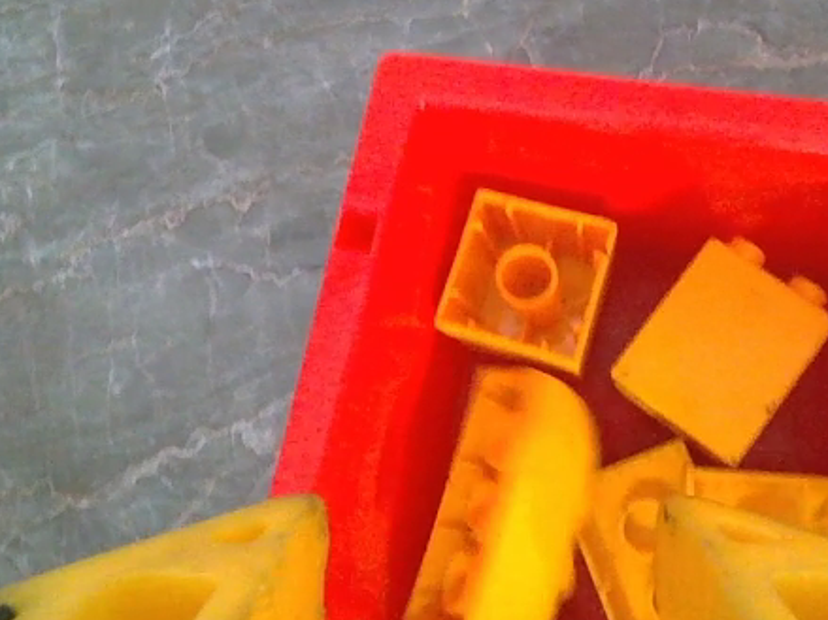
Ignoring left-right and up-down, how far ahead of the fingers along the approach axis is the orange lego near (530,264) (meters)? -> 0.074 meters.
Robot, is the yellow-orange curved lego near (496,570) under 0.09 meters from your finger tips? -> Yes.
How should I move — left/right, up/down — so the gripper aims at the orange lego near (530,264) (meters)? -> Right: 0.008 meters, up: 0.000 meters.
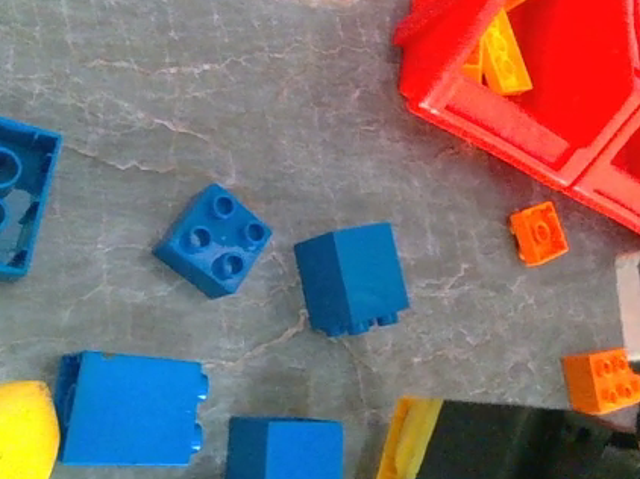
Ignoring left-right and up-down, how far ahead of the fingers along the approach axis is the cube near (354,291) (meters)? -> 0.129 meters.
